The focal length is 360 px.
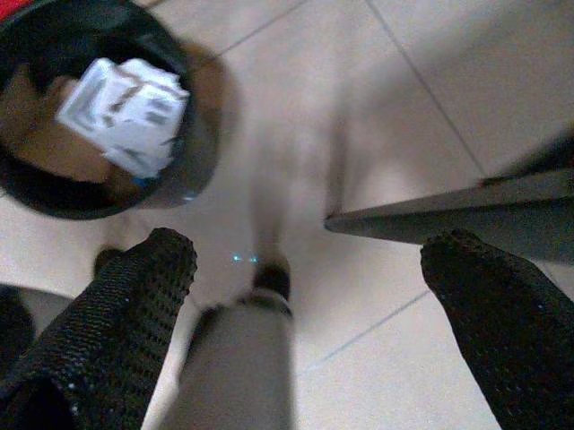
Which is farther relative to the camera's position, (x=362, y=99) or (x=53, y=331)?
(x=362, y=99)

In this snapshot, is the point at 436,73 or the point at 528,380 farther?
the point at 436,73

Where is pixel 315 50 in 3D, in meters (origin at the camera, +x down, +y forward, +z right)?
(-0.279, 0.632, 0.048)

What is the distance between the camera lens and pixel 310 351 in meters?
0.621

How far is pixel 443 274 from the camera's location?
9.4cm

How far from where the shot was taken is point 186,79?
433mm

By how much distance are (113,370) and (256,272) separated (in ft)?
1.865

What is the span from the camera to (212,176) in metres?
0.620

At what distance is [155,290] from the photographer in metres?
0.077

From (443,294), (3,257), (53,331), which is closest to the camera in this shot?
(53,331)

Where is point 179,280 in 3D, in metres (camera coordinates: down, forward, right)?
(0.018, 0.093, -0.028)

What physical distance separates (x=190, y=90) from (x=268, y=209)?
0.836 feet

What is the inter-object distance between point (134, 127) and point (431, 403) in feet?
2.124

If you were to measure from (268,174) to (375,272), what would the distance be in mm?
249

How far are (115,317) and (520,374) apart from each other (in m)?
0.073

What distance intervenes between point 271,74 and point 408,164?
28.5cm

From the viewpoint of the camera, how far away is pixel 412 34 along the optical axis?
0.636 metres

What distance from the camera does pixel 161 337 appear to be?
81mm

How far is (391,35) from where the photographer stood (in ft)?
2.081

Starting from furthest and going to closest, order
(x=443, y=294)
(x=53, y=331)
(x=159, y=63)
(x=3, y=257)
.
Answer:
1. (x=3, y=257)
2. (x=159, y=63)
3. (x=443, y=294)
4. (x=53, y=331)

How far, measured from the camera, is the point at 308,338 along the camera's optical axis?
2.035 ft

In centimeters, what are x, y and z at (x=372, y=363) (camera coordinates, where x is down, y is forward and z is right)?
(26.2, 62.2, 14.6)
